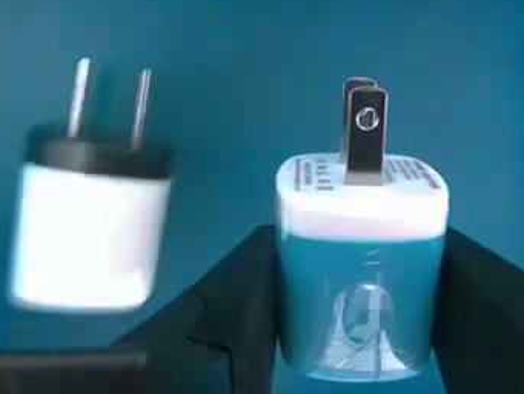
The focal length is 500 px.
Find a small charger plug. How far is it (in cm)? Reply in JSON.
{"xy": [96, 180], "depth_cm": 11.2}
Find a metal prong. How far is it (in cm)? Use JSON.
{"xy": [146, 73], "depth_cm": 12.3}
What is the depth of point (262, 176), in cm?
13.9
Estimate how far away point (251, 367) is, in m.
0.073
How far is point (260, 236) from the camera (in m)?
0.098
